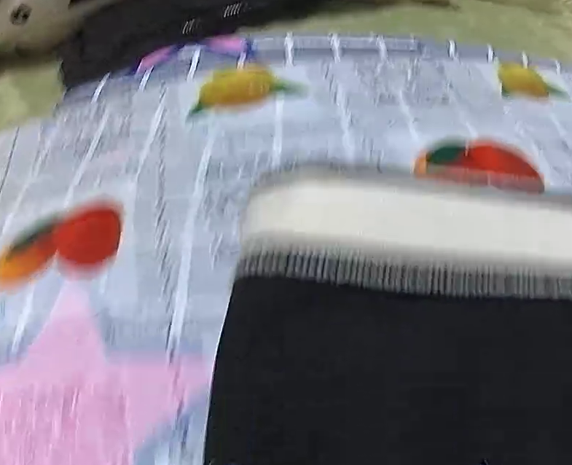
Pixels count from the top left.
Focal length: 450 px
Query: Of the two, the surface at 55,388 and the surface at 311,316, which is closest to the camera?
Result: The surface at 311,316 is closest.
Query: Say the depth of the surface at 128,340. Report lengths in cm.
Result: Estimated at 18.1cm.
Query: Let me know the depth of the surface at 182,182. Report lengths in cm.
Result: The surface at 182,182 sits about 25.4cm away.
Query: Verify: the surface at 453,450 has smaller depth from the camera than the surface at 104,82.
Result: Yes.
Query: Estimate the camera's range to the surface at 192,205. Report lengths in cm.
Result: Its depth is about 23.9cm.
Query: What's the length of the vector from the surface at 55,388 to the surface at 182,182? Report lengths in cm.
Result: They're about 13.1cm apart.
